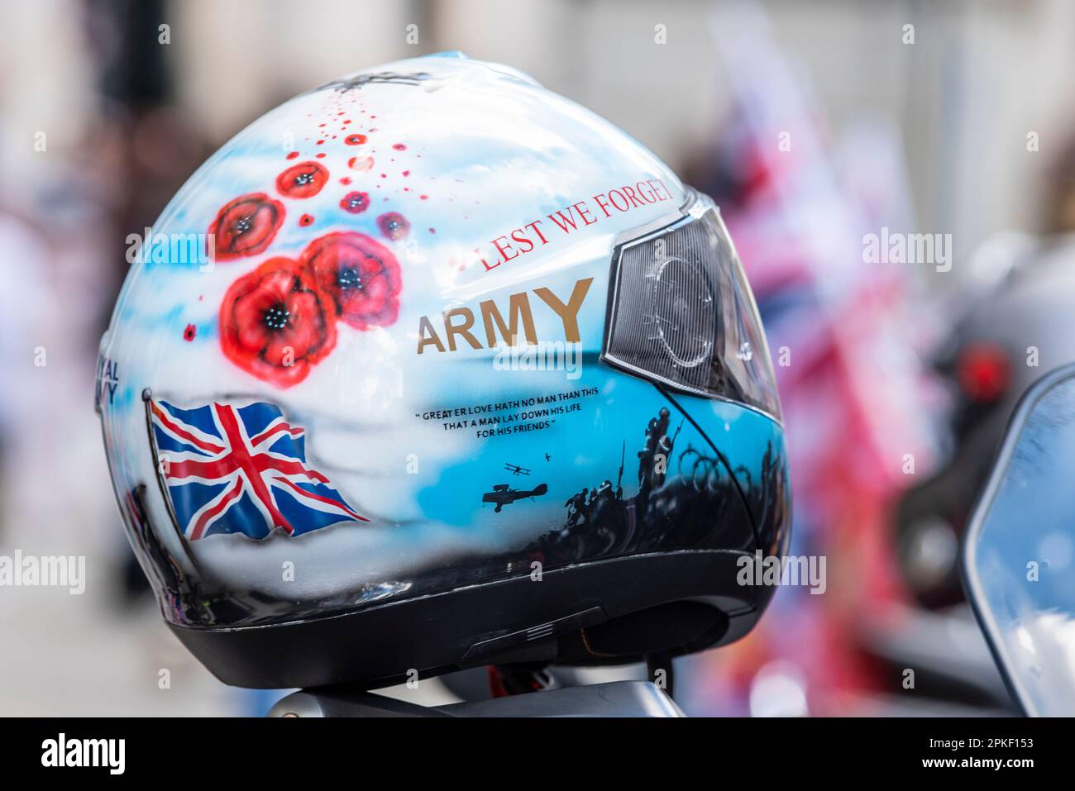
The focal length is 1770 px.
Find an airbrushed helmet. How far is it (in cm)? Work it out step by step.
Pixel: (440, 393)
Edges: (101, 345), (778, 436)
Apparent span = sqrt((778 - 101)**2 + (436 - 345)**2) = 683 px
Real span ~ 32.0 cm
Distance = focal length * real span / apparent span = 1770 * 32.0 / 683 = 82.9 cm
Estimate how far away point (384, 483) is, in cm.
80.6
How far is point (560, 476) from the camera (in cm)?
82.8
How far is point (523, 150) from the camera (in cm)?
84.8
